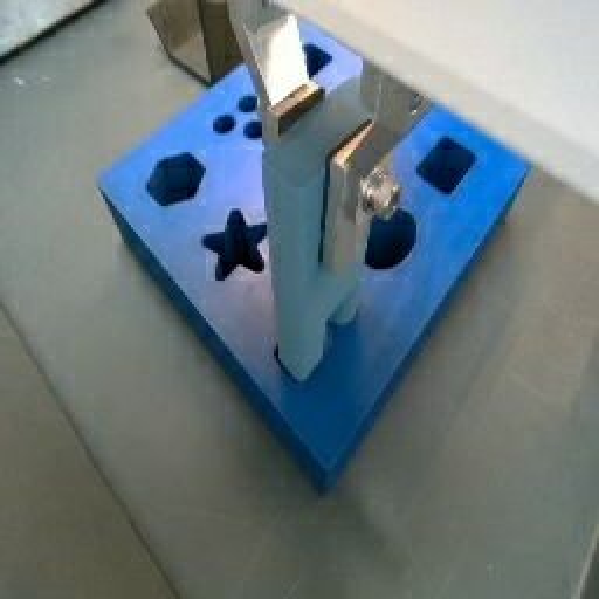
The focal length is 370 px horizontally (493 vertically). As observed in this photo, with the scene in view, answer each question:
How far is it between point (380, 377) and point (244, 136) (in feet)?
0.570

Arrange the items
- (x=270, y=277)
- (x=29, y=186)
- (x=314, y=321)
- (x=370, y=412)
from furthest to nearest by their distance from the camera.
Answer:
(x=29, y=186) → (x=270, y=277) → (x=370, y=412) → (x=314, y=321)

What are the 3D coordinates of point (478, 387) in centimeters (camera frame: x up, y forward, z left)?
(-4.3, 24.3, -12.4)

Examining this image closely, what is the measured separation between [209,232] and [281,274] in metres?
0.108

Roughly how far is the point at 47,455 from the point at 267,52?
0.205 m

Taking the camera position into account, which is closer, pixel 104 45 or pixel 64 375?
pixel 64 375

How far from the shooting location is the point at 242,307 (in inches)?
8.54

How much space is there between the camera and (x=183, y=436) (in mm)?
236

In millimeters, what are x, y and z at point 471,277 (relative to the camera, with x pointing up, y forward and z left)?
(14, 280, -138)

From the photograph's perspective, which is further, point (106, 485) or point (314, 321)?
point (106, 485)

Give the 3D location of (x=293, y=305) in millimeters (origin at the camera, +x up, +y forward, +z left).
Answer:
(-1, 157, -1)

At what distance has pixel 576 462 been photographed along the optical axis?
221 mm

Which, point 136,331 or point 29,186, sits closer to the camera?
point 136,331

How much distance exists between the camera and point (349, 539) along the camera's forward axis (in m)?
0.208

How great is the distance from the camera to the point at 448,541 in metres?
0.205

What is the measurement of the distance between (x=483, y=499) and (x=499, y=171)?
16.6cm

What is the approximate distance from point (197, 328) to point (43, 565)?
12.3 cm

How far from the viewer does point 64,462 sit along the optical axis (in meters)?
0.211

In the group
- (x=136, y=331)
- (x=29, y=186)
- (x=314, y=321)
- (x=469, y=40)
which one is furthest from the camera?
(x=29, y=186)

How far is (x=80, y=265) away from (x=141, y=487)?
15.4 centimetres

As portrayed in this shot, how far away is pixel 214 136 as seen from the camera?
28.3 cm

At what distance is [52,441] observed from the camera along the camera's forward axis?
0.217 meters

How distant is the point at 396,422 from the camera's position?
0.771 feet
